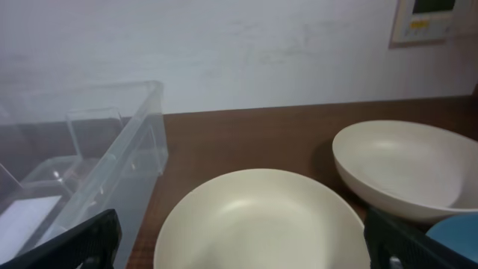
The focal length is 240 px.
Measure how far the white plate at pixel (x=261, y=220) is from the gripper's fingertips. ~23.4 centimeters
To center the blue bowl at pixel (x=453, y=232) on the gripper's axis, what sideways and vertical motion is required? right 20.9 centimeters and down 11.1 centimeters
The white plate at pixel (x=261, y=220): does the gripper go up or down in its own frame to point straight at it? down
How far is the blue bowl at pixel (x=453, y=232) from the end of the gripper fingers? ~25.7 centimeters
